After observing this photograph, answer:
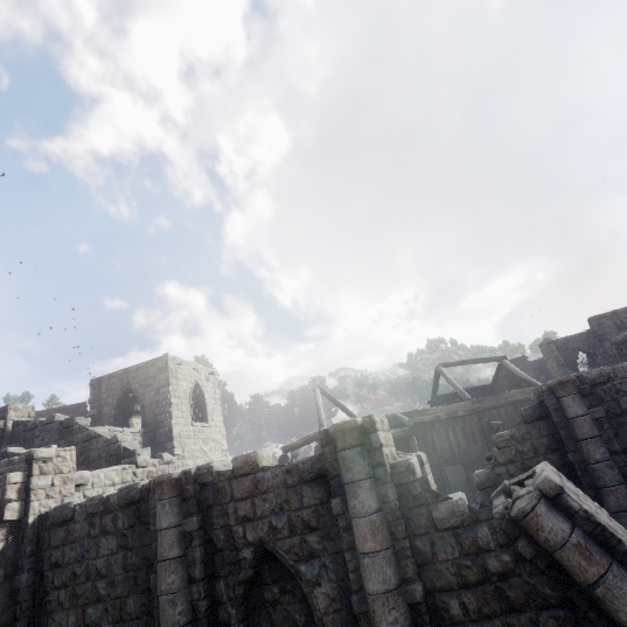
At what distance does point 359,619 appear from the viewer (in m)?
6.81

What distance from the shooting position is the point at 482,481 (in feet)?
36.2

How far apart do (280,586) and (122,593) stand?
4.06 meters

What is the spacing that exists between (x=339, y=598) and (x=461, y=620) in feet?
7.47

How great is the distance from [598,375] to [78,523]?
15.2 metres

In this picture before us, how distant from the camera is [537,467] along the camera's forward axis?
7.29 metres

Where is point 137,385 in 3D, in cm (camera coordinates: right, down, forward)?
(-1126, 475, 2475)

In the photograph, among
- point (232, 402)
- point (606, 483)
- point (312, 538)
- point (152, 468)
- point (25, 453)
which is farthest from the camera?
point (232, 402)

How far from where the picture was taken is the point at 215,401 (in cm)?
2850

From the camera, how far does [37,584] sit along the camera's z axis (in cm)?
1009

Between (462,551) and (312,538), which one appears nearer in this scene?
(462,551)

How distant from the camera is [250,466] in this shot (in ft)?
28.7

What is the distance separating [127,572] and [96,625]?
134 cm

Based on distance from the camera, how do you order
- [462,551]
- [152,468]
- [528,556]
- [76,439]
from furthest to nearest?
[76,439], [152,468], [462,551], [528,556]

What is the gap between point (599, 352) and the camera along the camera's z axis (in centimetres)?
2631

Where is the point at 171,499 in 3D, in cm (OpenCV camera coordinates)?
(-327, 434, 886)

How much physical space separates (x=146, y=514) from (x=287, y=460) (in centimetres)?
1027

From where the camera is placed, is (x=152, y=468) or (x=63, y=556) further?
(x=152, y=468)

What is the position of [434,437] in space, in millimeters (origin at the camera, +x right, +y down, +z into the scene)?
(7108, 7278, 21287)

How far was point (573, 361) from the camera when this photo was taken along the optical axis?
31457 mm

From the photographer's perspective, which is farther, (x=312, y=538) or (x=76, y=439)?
(x=76, y=439)

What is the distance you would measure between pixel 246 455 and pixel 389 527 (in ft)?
11.7

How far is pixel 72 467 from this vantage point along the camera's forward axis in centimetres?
1210
